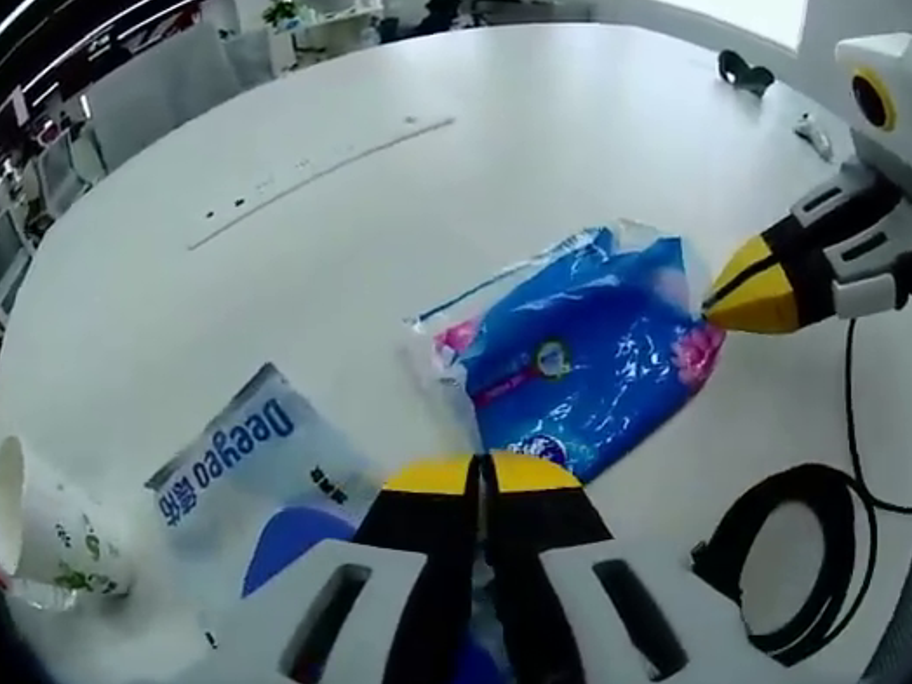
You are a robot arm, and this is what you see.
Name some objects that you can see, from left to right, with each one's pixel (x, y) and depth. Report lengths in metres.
- white plastic package: [268, 451], 0.130 m
- office chair: [388, 28], 1.877 m
- blue plastic package: [571, 355], 0.152 m

